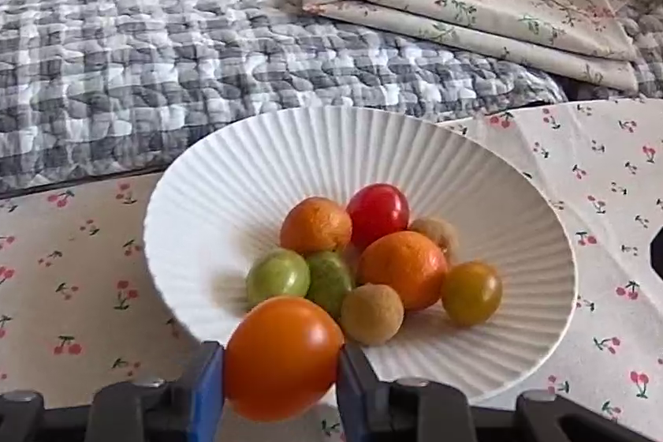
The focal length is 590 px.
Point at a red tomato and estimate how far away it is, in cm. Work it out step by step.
Position in the image: (378, 213)
Edge pixels: (352, 224), (406, 198)
Size in the image = √((406 − 352)² + (224 − 198)²) = 60 px
True size ≈ 3.2 cm
Depth = focal length × true size ÷ size in the image = 590 × 3.2 ÷ 60 = 31.5 cm
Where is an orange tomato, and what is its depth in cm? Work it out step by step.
Position in the image: (283, 357)
Edge pixels: (245, 417), (317, 306)
Size in the image = √((317 − 245)² + (417 − 306)²) = 132 px
True size ≈ 3.5 cm
Depth = focal length × true size ÷ size in the image = 590 × 3.5 ÷ 132 = 15.6 cm
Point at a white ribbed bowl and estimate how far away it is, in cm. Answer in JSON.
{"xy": [344, 153], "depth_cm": 35.3}
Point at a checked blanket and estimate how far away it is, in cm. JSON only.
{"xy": [53, 58], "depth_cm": 37.6}
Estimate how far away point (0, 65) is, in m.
0.369
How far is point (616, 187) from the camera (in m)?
0.376
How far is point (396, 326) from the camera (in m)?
0.250
